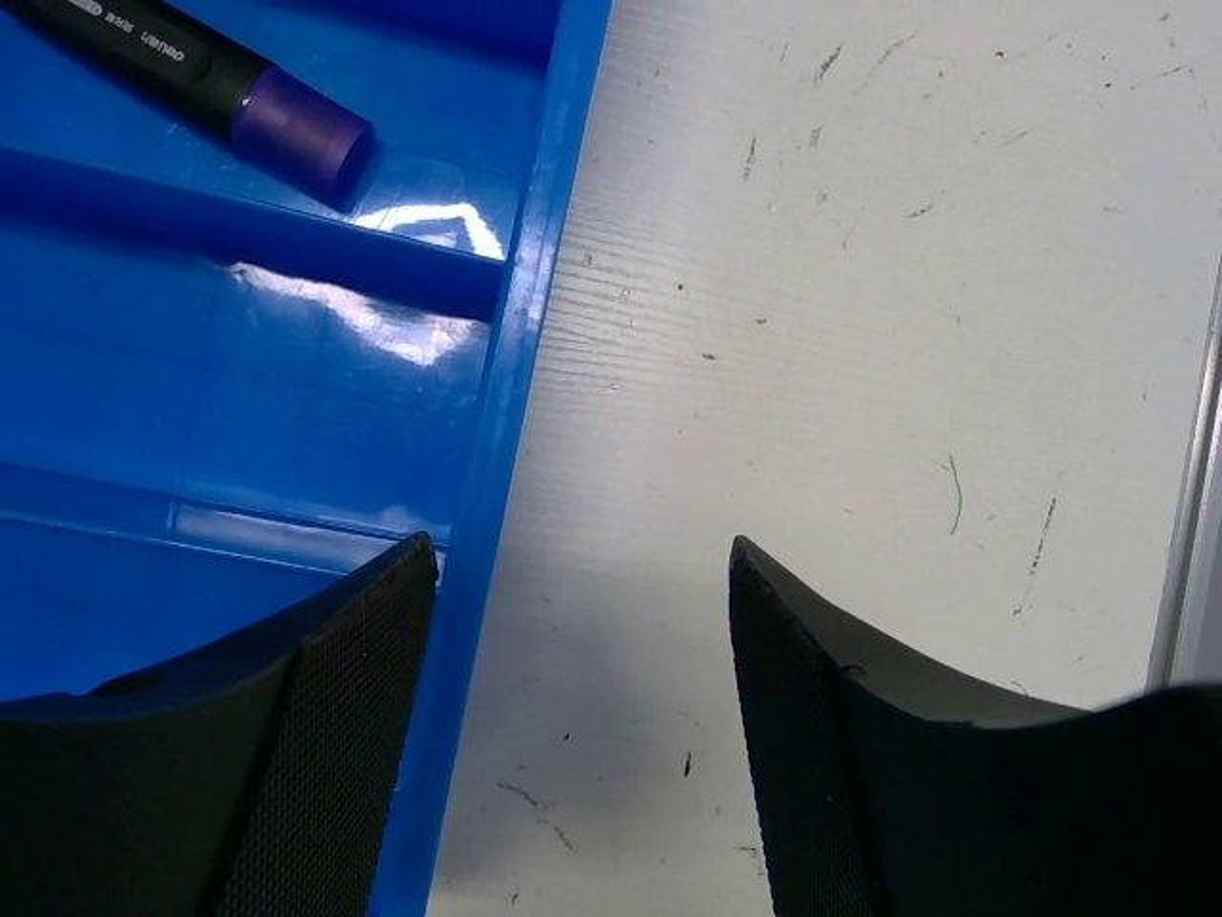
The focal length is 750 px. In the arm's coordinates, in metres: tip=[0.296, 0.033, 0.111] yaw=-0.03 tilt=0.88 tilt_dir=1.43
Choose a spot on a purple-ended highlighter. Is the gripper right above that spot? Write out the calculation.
Purple-ended highlighter: pixel (210, 77)
Spot straight below the gripper: (554, 515)
Gap right in the picture ≈ -0.099 m
Gap up in the picture ≈ 0.125 m
Picture right, in the arm's axes = (cos(yaw), sin(yaw)) = (cos(-0.03), sin(-0.03)) = (1.000, -0.030)
Picture up, in the arm's axes = (-sin(yaw), cos(yaw)) = (0.030, 1.000)
Move = gap right × picture right + gap up × picture up = -0.099 × (1.000, -0.030) + 0.125 × (0.030, 1.000) = (-0.095, 0.128) m
Goal = tip + move = (0.296, 0.033) + (-0.095, 0.128) = (0.201, 0.161) m
Distance to move = √((-0.095)² + 0.128²) = 0.159 m
Lined up (within 0.02 m)? 0.159 ≥ 0.02, so no
